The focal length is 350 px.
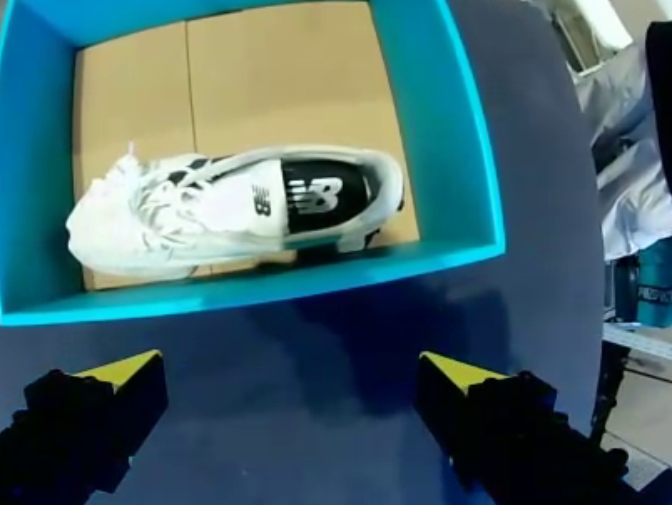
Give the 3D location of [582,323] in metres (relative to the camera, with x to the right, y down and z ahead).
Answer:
(0.360, 0.107, 0.412)

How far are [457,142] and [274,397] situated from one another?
29.5 centimetres

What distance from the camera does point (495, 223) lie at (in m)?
0.223

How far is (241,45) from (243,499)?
1.712ft

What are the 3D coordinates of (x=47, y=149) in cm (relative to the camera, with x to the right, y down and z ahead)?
(-27.4, -9.6, 24.3)

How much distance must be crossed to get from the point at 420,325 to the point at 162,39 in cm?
42.0

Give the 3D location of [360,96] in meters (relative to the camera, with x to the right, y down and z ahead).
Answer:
(0.028, -0.161, 0.340)

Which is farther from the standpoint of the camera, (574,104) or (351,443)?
(574,104)

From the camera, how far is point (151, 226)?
229 mm

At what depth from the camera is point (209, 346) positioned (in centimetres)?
32.9

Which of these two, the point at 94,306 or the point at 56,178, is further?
the point at 56,178

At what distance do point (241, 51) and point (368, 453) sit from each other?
0.470 metres

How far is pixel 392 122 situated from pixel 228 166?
19.4 cm

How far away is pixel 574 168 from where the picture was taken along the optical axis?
400mm

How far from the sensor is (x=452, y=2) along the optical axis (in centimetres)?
36.1

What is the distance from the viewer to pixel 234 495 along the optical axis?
339mm

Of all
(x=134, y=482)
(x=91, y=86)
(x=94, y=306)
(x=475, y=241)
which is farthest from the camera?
(x=134, y=482)

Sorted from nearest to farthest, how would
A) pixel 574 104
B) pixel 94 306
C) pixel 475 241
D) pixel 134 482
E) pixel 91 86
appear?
pixel 94 306
pixel 475 241
pixel 91 86
pixel 134 482
pixel 574 104

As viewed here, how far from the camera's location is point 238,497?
1.116ft

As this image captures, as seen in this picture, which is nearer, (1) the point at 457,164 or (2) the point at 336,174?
(1) the point at 457,164

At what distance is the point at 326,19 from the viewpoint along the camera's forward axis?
32.9cm

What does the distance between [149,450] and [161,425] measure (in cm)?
4.6

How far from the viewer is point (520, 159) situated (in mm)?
382
